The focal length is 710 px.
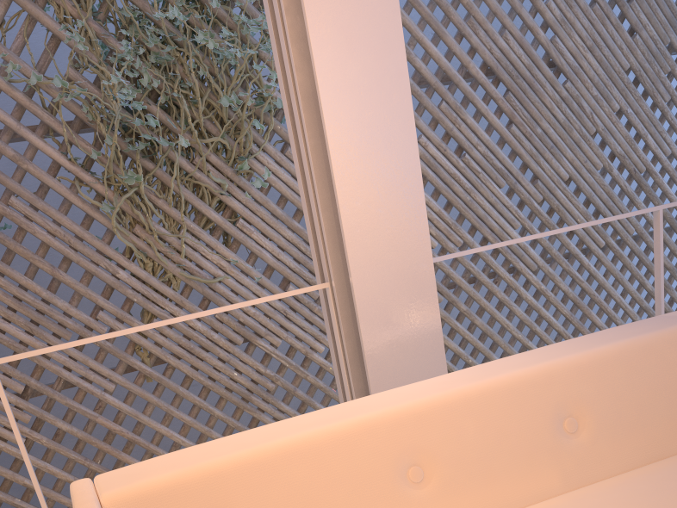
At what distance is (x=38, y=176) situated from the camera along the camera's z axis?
2.51m

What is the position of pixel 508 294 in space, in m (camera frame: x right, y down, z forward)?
(0.78, 0.18, 3.46)

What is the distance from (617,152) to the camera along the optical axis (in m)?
3.72

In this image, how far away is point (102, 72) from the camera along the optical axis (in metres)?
2.64

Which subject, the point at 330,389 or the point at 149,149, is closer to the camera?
the point at 149,149

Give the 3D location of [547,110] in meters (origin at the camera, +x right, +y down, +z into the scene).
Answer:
(0.88, -0.55, 3.53)

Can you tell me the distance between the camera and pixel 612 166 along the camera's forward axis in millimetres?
3697

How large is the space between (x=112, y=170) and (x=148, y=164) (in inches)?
5.2

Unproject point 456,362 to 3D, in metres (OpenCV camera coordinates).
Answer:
(0.53, 0.46, 3.30)

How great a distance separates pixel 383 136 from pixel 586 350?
19.0 inches

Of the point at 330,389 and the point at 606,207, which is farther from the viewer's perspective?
the point at 606,207

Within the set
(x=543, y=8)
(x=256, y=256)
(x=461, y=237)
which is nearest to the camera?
(x=256, y=256)

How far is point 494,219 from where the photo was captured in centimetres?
338

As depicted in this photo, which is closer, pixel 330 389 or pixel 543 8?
pixel 330 389

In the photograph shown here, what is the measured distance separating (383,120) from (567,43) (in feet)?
8.45

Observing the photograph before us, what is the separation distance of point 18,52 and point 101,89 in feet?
0.85

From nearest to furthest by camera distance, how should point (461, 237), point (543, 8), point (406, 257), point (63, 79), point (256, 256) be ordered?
point (406, 257)
point (63, 79)
point (256, 256)
point (461, 237)
point (543, 8)

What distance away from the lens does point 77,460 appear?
7.97ft

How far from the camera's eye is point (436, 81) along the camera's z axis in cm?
326

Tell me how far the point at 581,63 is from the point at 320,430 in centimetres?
316

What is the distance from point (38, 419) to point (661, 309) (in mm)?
1978

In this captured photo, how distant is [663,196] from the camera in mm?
3950

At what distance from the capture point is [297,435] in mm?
793
